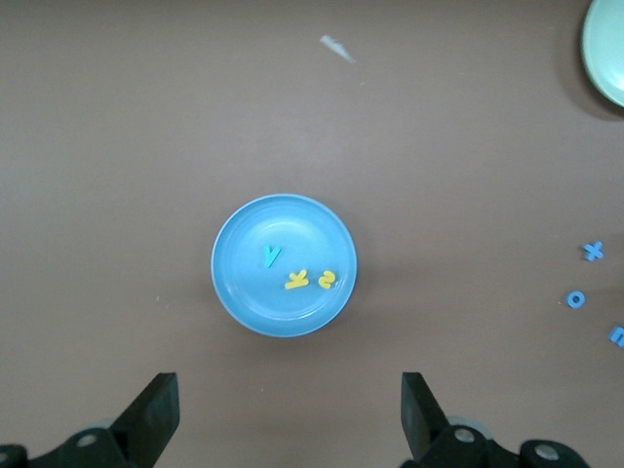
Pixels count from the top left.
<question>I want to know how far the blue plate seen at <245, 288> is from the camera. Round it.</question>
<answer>53 cm</answer>
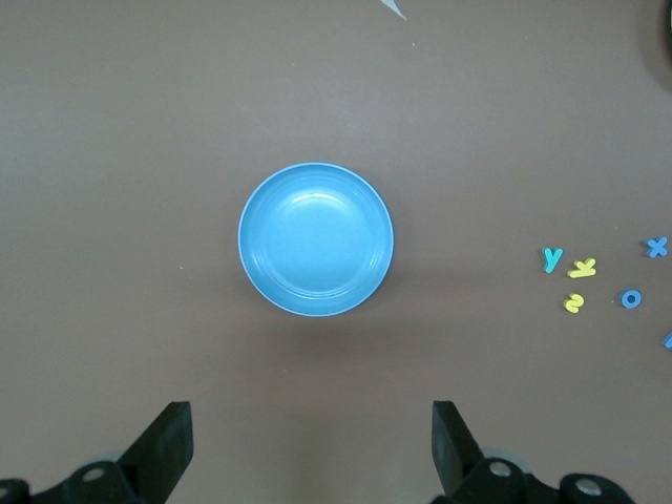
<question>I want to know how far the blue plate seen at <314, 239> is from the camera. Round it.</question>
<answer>53 cm</answer>
